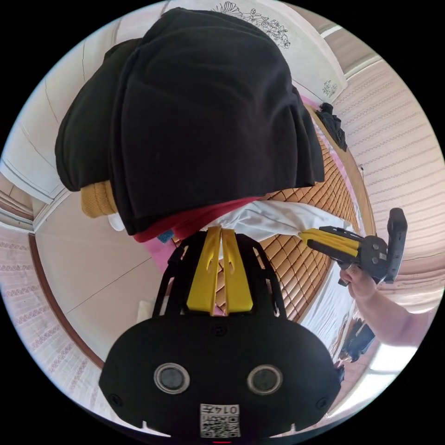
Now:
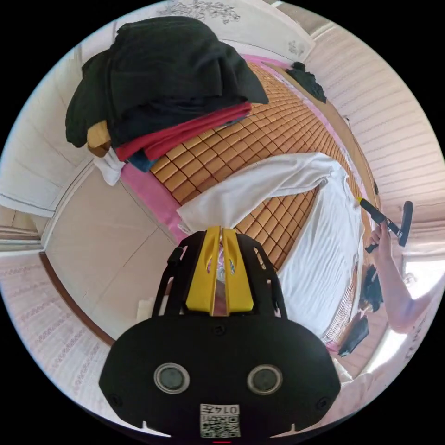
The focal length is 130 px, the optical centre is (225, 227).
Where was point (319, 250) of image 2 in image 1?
[317, 319]
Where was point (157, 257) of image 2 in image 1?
[150, 283]
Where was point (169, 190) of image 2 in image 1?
hidden
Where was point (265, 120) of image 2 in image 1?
hidden
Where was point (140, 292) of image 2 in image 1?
[125, 312]
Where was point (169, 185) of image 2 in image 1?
hidden
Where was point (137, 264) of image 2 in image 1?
[127, 285]
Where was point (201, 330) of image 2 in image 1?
on the gripper
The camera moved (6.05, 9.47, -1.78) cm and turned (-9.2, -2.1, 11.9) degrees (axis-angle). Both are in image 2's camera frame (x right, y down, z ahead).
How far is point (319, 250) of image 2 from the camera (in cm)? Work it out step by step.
Same point in image 1: (317, 319)
Lens distortion: too large to triangulate
Depth: about 29.4 cm
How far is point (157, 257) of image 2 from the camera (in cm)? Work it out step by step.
Same point in image 1: (150, 283)
Lens distortion: too large to triangulate
Depth: about 61.1 cm
